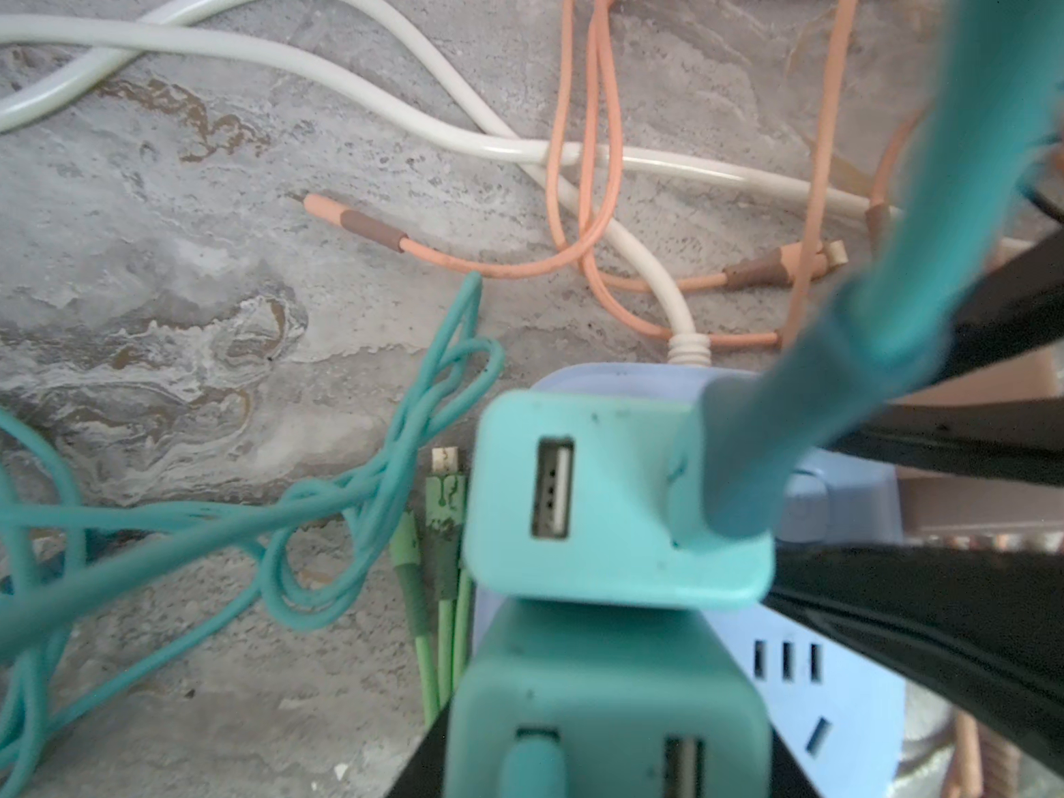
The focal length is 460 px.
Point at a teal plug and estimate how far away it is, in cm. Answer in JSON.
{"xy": [606, 706], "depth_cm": 5.5}
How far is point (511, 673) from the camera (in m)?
0.056
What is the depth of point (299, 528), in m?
0.131
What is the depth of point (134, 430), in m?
0.134
